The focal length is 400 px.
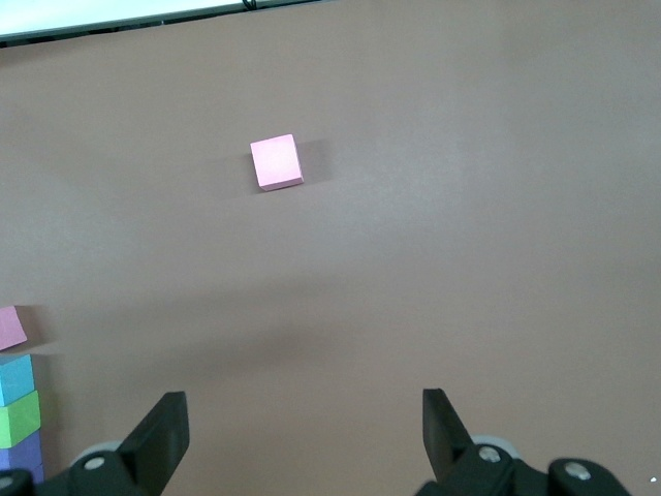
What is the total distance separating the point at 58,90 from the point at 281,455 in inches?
26.22

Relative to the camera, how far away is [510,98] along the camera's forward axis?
0.604 meters

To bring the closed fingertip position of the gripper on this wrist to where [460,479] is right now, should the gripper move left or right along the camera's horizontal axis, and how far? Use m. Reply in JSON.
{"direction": "right", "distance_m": 0.041}

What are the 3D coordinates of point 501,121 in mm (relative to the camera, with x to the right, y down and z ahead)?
(257, -195, 606)

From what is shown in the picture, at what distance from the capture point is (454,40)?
0.600 meters

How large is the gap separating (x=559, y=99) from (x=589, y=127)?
2.48 inches

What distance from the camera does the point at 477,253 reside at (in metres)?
0.618

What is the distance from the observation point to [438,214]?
0.615 metres

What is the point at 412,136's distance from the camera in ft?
1.994

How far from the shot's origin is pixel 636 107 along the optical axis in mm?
604

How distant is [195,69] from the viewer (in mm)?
603

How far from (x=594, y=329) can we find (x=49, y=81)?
36.55 inches

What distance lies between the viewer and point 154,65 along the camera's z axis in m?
0.603

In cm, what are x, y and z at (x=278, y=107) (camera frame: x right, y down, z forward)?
(-8.3, -21.5, 60.6)

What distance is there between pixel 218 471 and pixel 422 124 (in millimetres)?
636

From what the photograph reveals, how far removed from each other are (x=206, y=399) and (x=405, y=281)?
0.367m

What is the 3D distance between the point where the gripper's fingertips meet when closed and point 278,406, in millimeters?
512

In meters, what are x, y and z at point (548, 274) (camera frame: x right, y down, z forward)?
(0.336, 0.038, 0.619)

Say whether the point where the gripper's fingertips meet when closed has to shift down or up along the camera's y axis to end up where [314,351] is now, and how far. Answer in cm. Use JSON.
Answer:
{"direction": "down", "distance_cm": 10.1}

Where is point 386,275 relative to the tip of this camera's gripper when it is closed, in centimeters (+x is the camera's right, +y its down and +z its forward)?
(9.4, -2.0, 45.7)

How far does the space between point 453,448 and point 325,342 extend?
0.523 metres

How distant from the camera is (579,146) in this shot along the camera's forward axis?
1.992 ft
